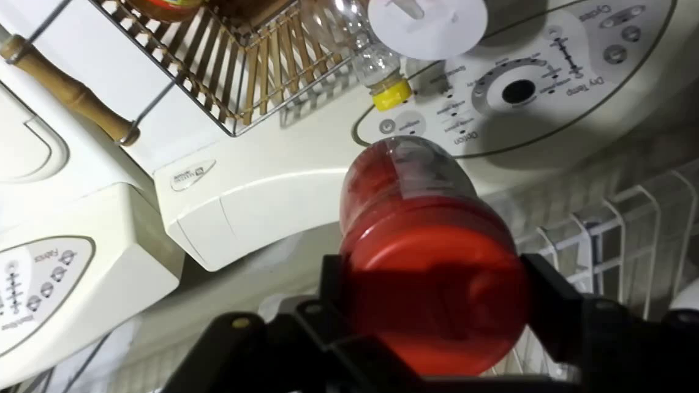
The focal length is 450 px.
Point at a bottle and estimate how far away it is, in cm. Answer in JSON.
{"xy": [435, 295], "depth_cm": 14.8}
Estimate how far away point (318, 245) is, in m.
0.886
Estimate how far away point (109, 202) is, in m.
0.561
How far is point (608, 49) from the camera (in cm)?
46.9
